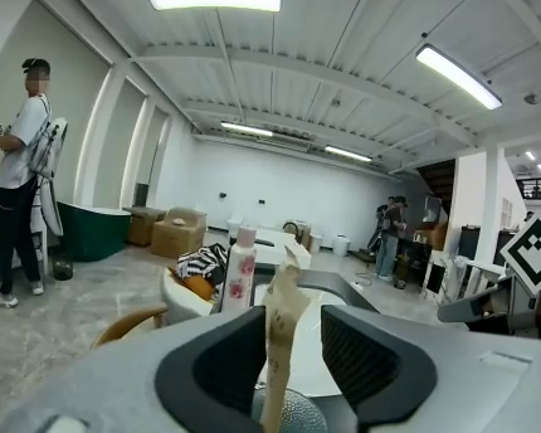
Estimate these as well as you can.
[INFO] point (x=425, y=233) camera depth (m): 3.21
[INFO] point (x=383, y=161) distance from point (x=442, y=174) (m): 1.64
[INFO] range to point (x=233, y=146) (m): 4.95
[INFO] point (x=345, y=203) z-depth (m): 4.93
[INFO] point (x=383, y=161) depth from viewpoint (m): 4.43
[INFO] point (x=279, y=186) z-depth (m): 4.98
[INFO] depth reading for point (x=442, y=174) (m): 3.69
